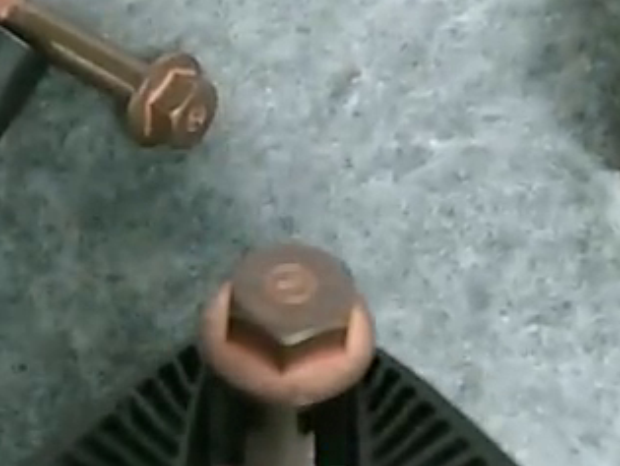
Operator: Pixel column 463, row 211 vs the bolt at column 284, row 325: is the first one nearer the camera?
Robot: nope
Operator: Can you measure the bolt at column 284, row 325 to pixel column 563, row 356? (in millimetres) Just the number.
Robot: 74
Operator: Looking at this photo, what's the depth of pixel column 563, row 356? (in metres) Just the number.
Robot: 0.160
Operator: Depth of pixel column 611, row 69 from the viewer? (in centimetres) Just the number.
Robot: 17.2
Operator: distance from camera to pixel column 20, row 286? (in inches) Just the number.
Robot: 7.0
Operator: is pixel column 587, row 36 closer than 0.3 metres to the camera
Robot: yep
